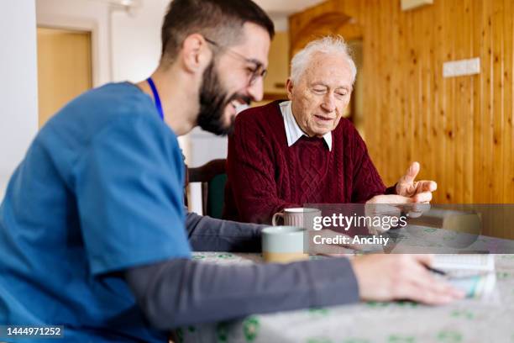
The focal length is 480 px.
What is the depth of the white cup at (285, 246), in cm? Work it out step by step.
Edges: (261, 246), (308, 246)
Actual size ≈ 8.9 cm
Apparent size = 308 − 261 = 47 px
Depth = focal length × actual size ÷ apparent size = 480 × 8.9 ÷ 47 = 90.9 cm
